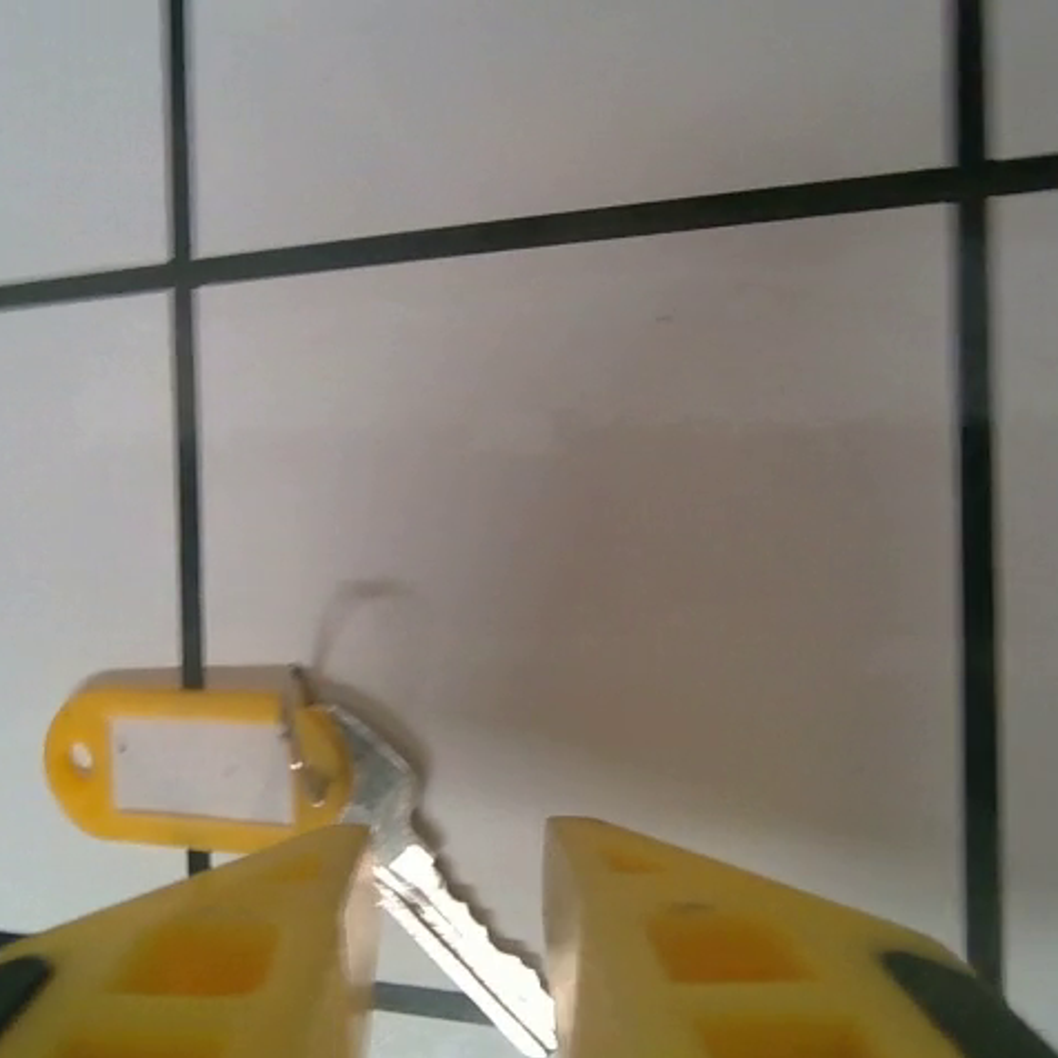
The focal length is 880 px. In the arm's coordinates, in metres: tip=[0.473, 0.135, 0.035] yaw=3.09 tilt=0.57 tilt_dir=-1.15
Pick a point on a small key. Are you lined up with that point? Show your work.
Small key: at (498, 979)
Going straight down, the gripper lands at: (504, 816)
Gap right in the image: about -0.002 m
Gap up in the image: about -0.022 m
Image right, in the arm's axes = (cos(yaw), sin(yaw)) = (cos(3.09), sin(3.09)) = (-0.999, 0.052)
Image up, in the arm's axes = (-sin(yaw), cos(yaw)) = (-0.052, -0.999)
Move = gap right * image right + gap up * image up = -0.002 * (-0.999, 0.052) + (-0.022) * (-0.052, -0.999) = (0.003, 0.022) m
New position = tip + move = (0.473, 0.135) + (0.003, 0.022) = (0.476, 0.157) m
Distance to move = sqrt(0.003^2 + 0.022^2) = 0.022 m
Lined up (within 0.02 m)? 0.022 >= 0.02, so no
